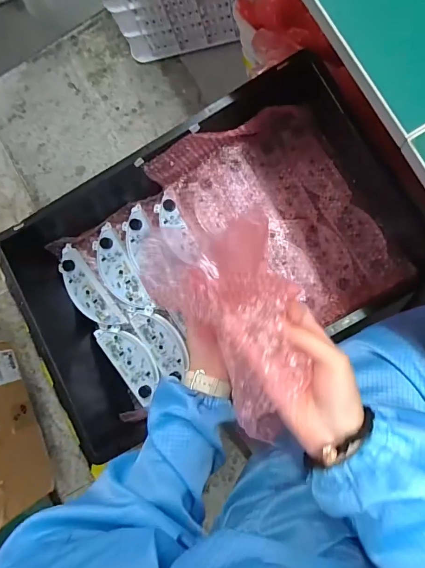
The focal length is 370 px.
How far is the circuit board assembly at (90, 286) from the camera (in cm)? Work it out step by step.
Edges: (66, 244), (125, 324)
Actual span ≈ 18.9 cm
Apparent span = √((125 − 66)² + (324 − 244)²) = 99 px
Depth = focal length × actual span ÷ apparent span = 370 × 18.9 ÷ 99 = 70.6 cm
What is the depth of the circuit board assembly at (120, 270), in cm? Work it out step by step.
Edges: (105, 222), (150, 308)
Actual span ≈ 18.0 cm
Apparent span = √((150 − 105)² + (308 − 222)²) = 97 px
Depth = focal length × actual span ÷ apparent span = 370 × 18.0 ÷ 97 = 68.7 cm
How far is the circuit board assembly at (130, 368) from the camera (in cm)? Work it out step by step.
Edges: (96, 330), (149, 404)
Actual span ≈ 17.0 cm
Apparent span = √((149 − 96)² + (404 − 330)²) = 91 px
Depth = focal length × actual span ÷ apparent span = 370 × 17.0 ÷ 91 = 69.1 cm
